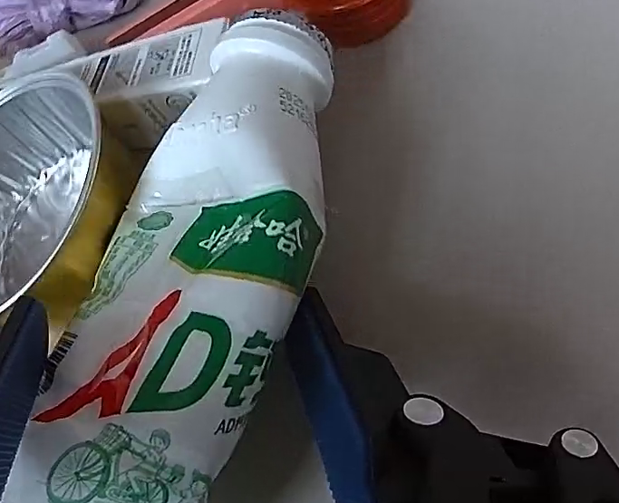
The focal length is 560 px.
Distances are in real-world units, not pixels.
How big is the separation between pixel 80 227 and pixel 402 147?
0.086 metres

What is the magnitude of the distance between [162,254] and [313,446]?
0.056 m

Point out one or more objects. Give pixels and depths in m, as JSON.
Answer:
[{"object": "grey table", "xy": [531, 101], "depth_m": 0.139}, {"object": "empty foil bowl", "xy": [9, 211], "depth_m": 0.148}, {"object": "white bottle", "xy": [177, 330], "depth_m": 0.094}]

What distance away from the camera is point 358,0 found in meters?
0.146

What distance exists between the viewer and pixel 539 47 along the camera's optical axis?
0.144 meters

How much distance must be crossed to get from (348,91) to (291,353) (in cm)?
8.3

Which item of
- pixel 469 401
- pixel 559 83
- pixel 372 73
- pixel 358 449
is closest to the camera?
pixel 358 449

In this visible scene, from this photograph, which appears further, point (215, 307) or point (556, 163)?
point (556, 163)

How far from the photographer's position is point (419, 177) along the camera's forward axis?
14.2 cm

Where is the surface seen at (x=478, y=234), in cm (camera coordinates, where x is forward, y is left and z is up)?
(12.9, -4.1, 0.3)

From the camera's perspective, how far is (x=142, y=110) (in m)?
0.143

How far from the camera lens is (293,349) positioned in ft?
0.377

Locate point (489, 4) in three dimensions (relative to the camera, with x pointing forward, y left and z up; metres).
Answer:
(0.157, -0.061, 0.073)

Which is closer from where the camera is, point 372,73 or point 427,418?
point 427,418

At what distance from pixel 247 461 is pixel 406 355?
0.043 meters

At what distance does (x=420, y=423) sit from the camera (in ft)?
0.269

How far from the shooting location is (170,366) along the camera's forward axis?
0.305 feet

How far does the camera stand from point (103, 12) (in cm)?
21.2
